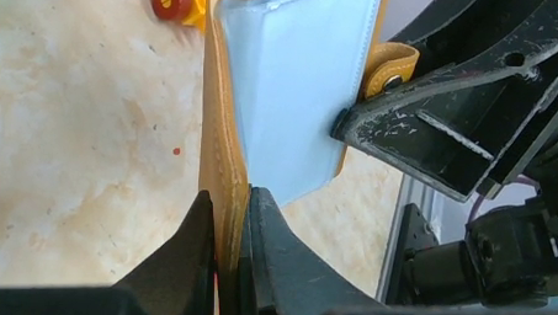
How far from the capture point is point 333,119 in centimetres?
20.7

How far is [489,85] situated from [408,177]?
445mm

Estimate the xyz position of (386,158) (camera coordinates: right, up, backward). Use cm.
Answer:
(4.4, 0.0, -22.7)

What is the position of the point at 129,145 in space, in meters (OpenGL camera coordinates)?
(-0.090, 0.007, -0.316)

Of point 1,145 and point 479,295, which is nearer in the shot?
point 1,145

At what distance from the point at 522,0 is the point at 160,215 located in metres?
0.23

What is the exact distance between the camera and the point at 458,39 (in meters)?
0.26

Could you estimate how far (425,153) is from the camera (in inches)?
9.45

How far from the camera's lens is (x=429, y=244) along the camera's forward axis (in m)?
0.63

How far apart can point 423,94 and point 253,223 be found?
12.7 cm

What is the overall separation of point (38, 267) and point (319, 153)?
5.65 inches

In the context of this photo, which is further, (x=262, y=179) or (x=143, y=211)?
(x=143, y=211)

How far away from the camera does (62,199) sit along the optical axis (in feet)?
0.87

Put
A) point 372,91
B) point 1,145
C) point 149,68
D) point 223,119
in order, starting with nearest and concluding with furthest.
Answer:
point 223,119 < point 372,91 < point 1,145 < point 149,68

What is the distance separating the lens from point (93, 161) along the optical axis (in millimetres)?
289

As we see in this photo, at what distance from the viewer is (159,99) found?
351mm

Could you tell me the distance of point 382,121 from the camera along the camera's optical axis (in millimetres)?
214

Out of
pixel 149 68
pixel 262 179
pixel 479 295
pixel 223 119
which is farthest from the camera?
pixel 479 295

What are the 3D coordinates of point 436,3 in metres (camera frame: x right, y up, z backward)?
(0.076, 0.075, -0.260)

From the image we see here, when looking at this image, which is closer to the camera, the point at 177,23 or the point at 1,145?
the point at 1,145

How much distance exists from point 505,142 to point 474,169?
0.69 inches

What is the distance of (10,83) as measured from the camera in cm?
26.1
